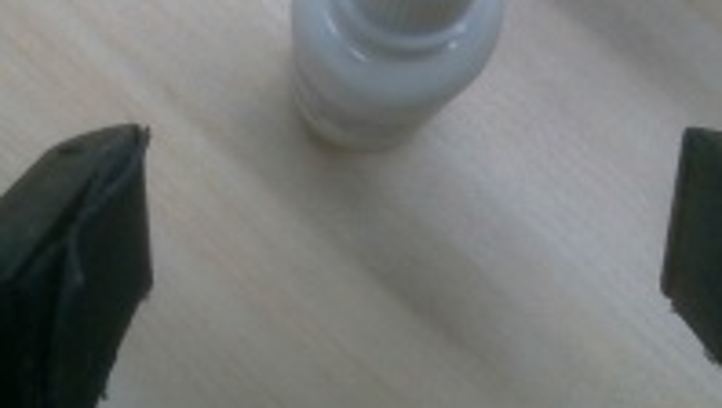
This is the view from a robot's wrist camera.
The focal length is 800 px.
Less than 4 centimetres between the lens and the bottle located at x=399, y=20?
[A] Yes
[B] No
[B] No
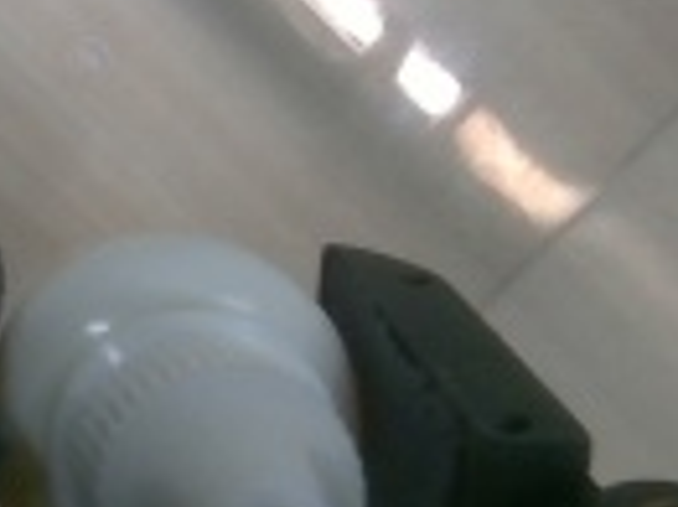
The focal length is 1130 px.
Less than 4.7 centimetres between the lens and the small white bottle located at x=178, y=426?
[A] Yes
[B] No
[B] No
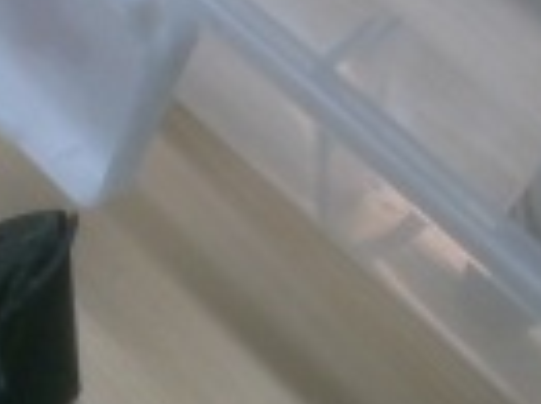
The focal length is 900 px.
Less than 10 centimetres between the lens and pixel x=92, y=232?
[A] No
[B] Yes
[A] No
